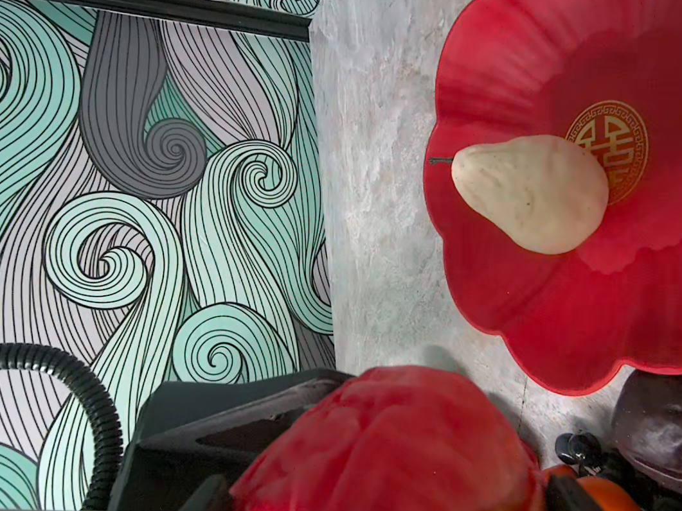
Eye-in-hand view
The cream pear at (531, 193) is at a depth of 0.231 m.
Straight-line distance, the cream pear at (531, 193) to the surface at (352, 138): 0.422 m.
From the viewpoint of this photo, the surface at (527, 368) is 0.254 m away.
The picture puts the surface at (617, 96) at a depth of 0.239 m.
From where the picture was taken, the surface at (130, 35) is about 0.738 m away.
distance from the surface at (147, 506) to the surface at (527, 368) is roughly 0.207 m
